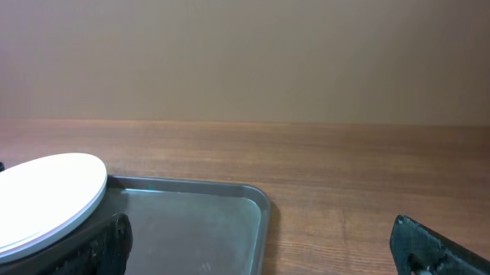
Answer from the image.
gripper approach offset of the tray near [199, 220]: 0.200 m
lateral gap from the gripper to the tray: 0.082 m to the left
